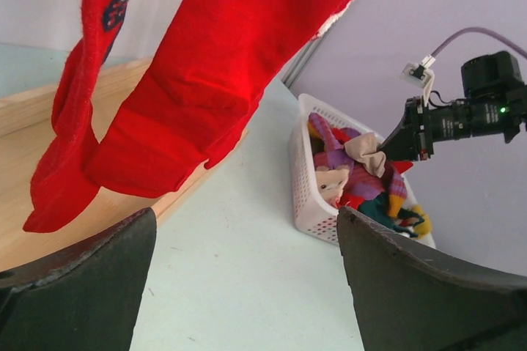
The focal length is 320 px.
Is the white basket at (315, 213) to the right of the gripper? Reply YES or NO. YES
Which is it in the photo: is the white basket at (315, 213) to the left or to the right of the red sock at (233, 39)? right
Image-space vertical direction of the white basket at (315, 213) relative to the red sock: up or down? down
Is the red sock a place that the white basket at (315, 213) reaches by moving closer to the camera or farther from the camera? closer
